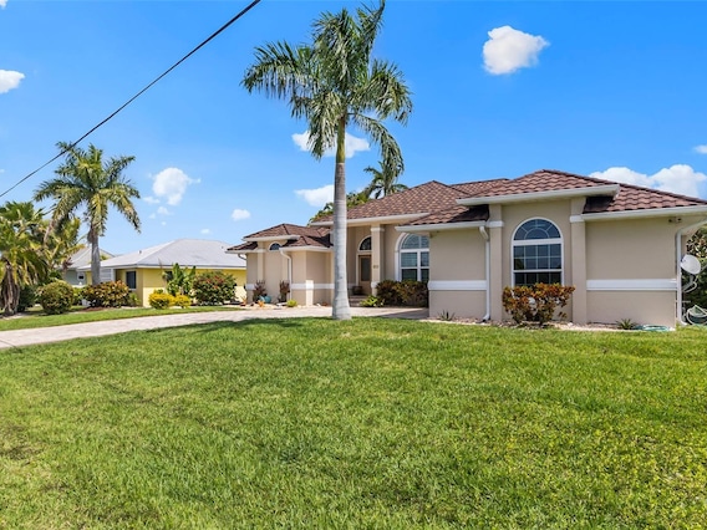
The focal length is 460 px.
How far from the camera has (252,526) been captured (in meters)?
3.48

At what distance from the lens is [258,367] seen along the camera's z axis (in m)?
8.50

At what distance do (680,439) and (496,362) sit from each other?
3272 millimetres

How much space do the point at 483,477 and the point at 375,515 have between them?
1.14 meters

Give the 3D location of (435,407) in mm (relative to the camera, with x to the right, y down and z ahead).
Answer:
(1054, 1851, 5995)

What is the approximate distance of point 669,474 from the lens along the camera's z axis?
4.14 meters

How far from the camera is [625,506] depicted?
145 inches

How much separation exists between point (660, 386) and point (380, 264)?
51.5ft

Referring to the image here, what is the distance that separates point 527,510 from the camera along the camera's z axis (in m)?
3.66

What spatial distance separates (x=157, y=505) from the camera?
3789 mm

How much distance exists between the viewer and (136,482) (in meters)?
4.23

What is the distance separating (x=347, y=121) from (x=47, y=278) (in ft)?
73.6

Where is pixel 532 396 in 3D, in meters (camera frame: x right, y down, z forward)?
(2.36, 1.74, 6.16)

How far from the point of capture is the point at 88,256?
48319 mm

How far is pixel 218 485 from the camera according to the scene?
413cm

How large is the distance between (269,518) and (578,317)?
11901 mm

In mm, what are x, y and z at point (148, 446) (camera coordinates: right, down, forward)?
(-2327, 2056, 5123)

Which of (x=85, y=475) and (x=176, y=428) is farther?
(x=176, y=428)

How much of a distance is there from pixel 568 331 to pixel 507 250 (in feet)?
12.3

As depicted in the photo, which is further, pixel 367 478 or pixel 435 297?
pixel 435 297

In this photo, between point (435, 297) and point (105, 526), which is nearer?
point (105, 526)

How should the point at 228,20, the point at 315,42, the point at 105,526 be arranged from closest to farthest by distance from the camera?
the point at 105,526, the point at 228,20, the point at 315,42

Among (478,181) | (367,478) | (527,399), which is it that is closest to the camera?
(367,478)
